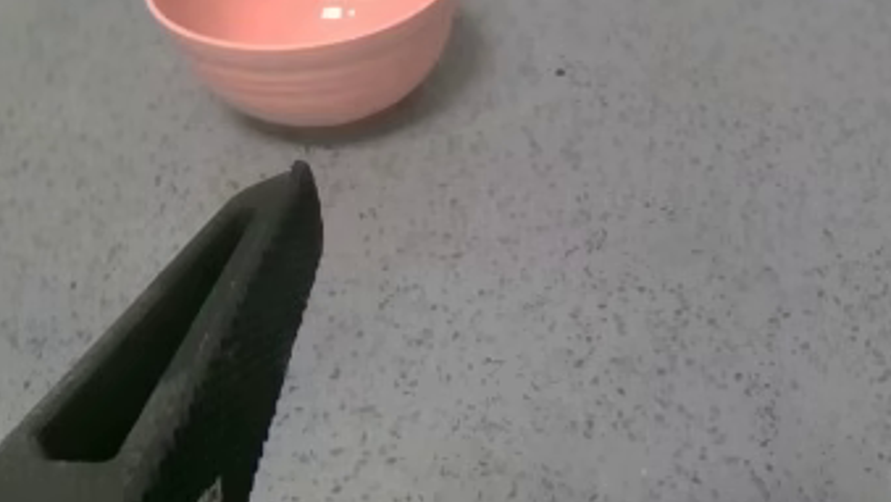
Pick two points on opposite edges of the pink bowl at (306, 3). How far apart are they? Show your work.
True size ≈ 13.4 cm
Opposite edges: (153, 13), (453, 13)
Apparent size = 453 - 153 = 300 px
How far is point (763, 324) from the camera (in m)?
0.334
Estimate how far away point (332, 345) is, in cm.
32.8
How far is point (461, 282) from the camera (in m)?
0.350
